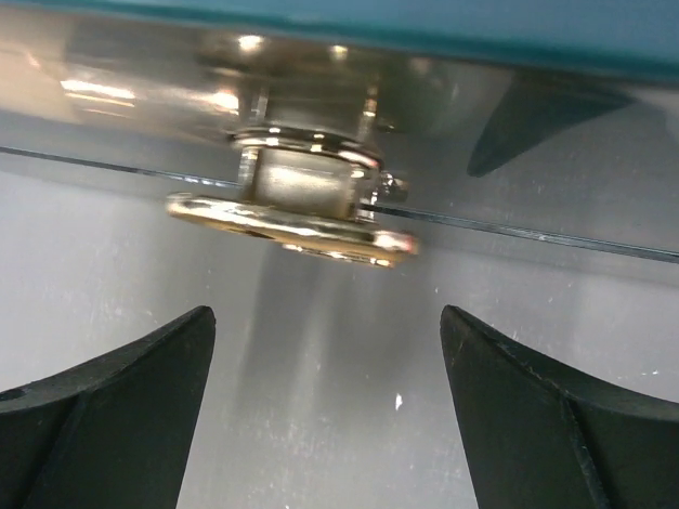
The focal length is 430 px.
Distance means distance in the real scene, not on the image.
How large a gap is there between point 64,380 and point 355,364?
12.7 cm

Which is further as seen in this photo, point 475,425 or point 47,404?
point 475,425

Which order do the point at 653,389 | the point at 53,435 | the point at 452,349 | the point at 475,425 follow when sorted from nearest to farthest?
the point at 53,435 < the point at 475,425 < the point at 452,349 < the point at 653,389

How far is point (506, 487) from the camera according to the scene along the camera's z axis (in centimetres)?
9.3

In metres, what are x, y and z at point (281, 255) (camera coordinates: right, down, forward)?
(-0.027, 0.000, 0.195)

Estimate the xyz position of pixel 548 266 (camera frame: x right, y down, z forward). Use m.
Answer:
(0.091, 0.005, 0.183)

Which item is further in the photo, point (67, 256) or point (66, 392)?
point (67, 256)

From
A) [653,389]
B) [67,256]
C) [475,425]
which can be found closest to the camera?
[475,425]

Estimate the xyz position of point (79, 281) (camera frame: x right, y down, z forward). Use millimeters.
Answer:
(-127, 13, 205)

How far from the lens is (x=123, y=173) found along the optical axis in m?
0.205

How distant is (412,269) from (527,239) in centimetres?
5.2

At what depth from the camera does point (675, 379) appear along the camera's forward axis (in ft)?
0.577

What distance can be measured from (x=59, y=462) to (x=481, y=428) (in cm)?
9.2

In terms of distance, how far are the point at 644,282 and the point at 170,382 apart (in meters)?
0.189

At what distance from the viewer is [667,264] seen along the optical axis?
17.8 cm

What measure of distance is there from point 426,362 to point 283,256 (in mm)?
80

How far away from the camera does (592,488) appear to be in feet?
0.210

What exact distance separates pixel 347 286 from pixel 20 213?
0.168 m

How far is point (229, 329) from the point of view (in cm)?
19.6

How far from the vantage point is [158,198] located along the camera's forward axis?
0.202 m

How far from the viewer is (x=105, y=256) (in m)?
0.204

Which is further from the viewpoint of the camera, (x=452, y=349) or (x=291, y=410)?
(x=291, y=410)

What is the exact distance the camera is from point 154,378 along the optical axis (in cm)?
9.7
